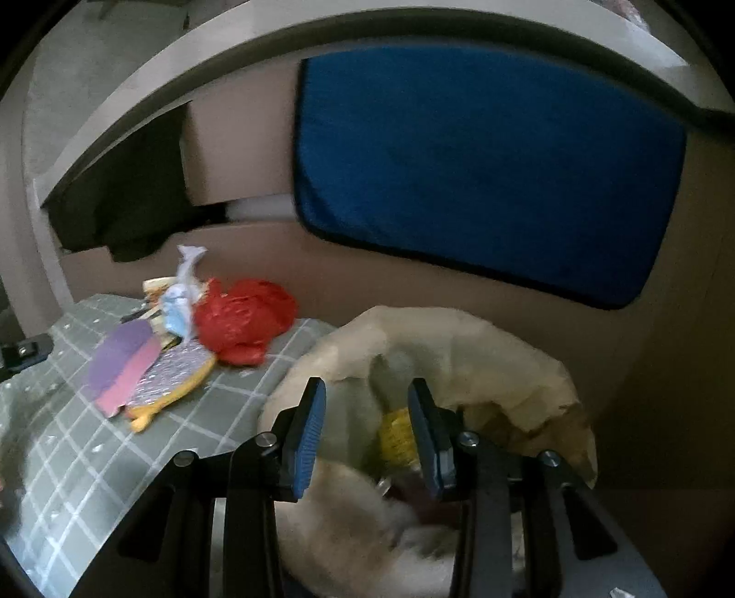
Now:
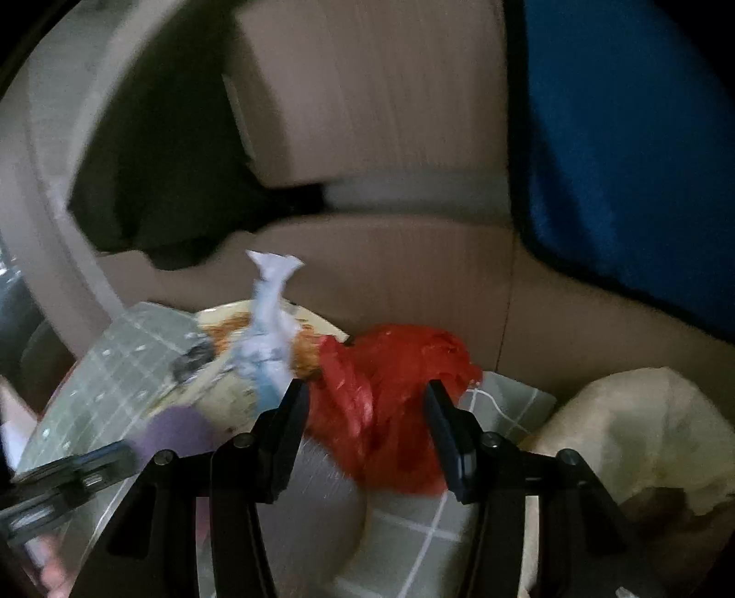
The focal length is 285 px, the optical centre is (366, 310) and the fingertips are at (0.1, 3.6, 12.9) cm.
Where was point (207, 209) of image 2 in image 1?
[159, 215]
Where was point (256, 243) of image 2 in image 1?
[183, 241]
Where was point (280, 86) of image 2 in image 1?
[207, 145]
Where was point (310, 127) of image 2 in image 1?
[220, 170]
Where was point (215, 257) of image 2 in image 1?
[159, 250]
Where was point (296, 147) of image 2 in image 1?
[211, 182]
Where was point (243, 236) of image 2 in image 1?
[177, 236]
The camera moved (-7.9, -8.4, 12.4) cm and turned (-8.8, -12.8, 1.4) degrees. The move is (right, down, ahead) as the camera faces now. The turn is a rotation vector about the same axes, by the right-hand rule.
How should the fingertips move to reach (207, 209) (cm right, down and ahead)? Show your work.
In image 1: (159, 215)
Lens distortion: too large to triangulate
Depth by eye: about 18.0 cm
Right of the camera: about -12.0 cm
Down from the camera: about -7.6 cm
From the fingertips = (right, down, depth) - fingertips = (-12.0, -7.6, 18.0) - (0.1, 3.6, 12.9) = (-12.1, -11.2, 5.1) cm
If I closed now, would that point be between the fingertips? no
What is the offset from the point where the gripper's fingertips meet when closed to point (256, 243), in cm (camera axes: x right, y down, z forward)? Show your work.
In image 1: (183, 241)
Lens distortion: too large to triangulate
Depth by eye: about 21.2 cm
Right of the camera: about -8.9 cm
Down from the camera: about -5.4 cm
From the fingertips = (right, down, depth) - fingertips = (-8.9, -5.4, 21.2) - (0.1, 3.6, 12.9) = (-9.0, -9.0, 8.3) cm
If I closed now, would that point be between the fingertips? no
